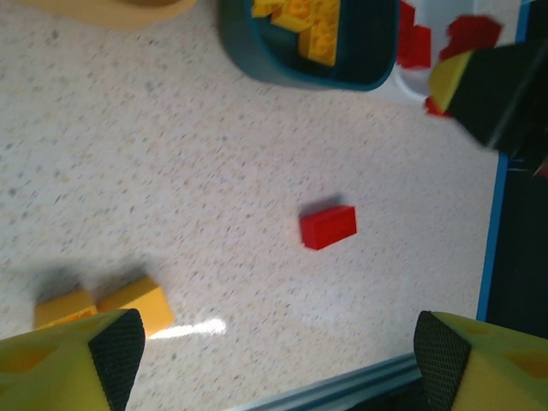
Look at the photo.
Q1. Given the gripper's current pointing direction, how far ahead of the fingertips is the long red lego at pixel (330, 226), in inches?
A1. about 9.1 in

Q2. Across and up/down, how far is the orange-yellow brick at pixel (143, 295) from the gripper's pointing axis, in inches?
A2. left 3.7 in, down 3.5 in

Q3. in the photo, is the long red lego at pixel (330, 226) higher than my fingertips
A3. yes

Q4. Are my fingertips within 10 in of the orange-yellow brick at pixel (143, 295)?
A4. yes

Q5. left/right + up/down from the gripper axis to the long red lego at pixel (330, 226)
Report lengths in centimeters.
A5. right 5.3 cm, down 10.4 cm

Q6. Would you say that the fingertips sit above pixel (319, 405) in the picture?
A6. yes

